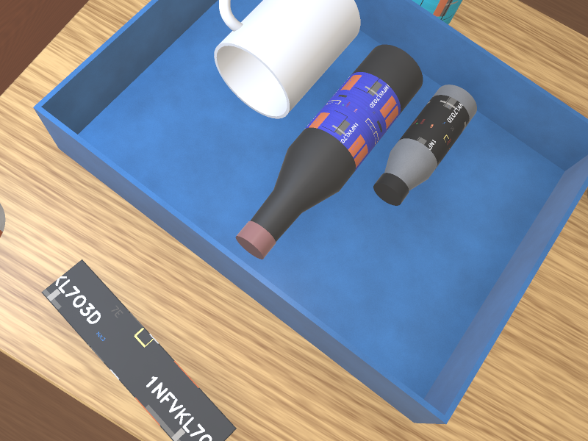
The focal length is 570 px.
From the viewpoint of this photo, the box at <136, 358> is 438 mm away.
From the viewpoint of this photo, pixel <454, 139> is 536 mm away.
From the viewpoint of this photo, the bottle at <425, 142> is 517 mm away.
From the viewpoint of this photo, pixel <203, 320> is 490 mm away.
